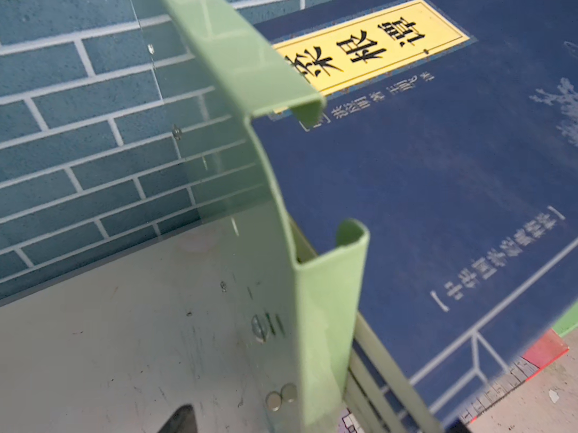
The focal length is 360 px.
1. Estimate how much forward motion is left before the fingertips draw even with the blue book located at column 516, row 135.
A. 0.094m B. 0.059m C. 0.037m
B.
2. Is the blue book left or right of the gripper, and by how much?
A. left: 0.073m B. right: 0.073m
B.
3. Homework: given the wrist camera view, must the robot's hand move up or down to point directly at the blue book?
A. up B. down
A.
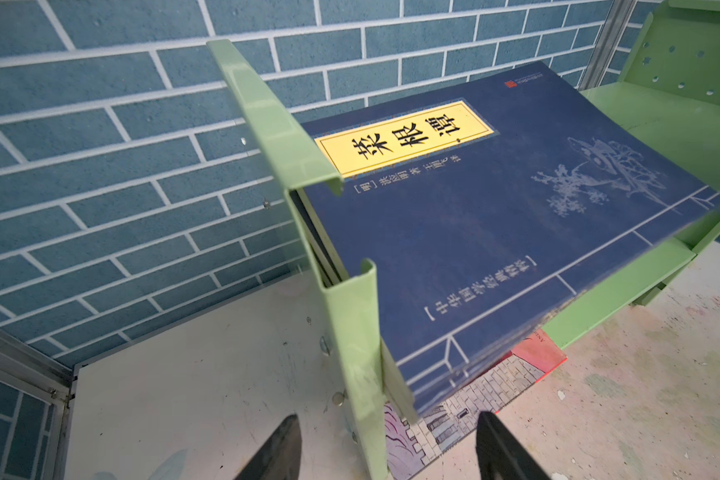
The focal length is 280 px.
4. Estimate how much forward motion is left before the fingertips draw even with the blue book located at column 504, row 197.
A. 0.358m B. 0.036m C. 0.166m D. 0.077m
D.
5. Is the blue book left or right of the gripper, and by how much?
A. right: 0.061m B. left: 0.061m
A.
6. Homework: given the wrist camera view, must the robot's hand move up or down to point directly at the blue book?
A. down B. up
B.
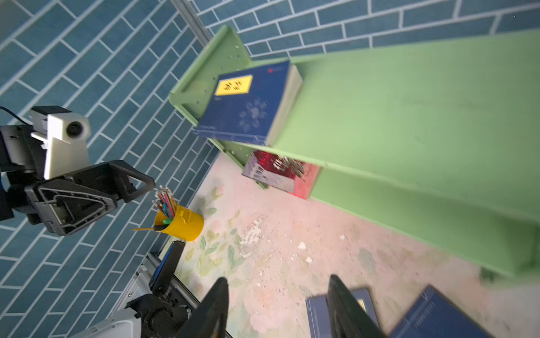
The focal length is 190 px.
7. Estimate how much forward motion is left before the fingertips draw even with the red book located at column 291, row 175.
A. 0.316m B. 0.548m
A.
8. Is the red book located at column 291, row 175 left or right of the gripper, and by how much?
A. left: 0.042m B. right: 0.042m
B.
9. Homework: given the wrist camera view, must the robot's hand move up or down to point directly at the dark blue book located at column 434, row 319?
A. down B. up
A.
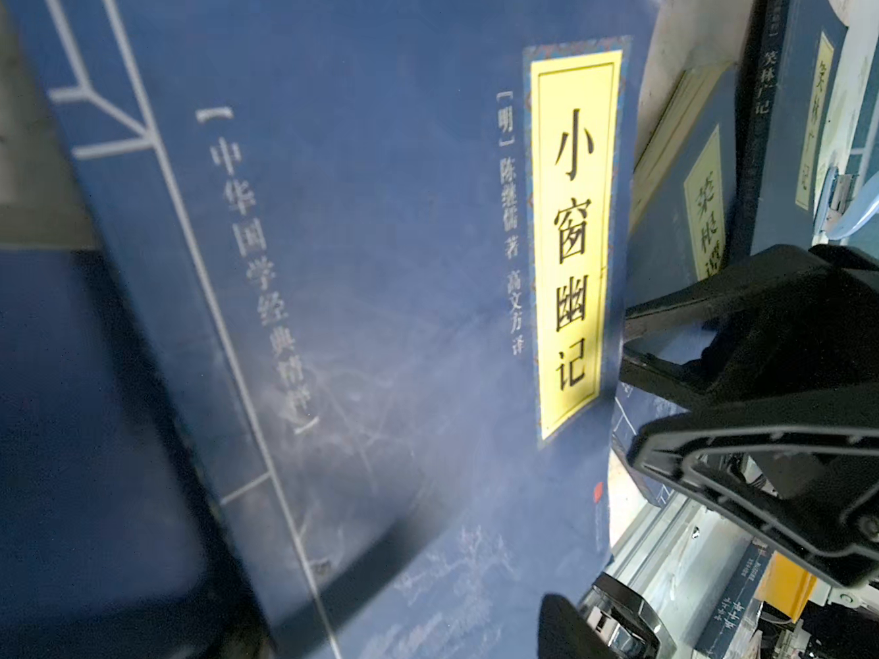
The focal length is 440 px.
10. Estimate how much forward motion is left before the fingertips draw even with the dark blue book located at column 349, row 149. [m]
0.018m
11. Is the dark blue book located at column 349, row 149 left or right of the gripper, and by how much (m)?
left: 0.007m
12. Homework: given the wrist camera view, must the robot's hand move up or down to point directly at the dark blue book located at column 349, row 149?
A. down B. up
B.
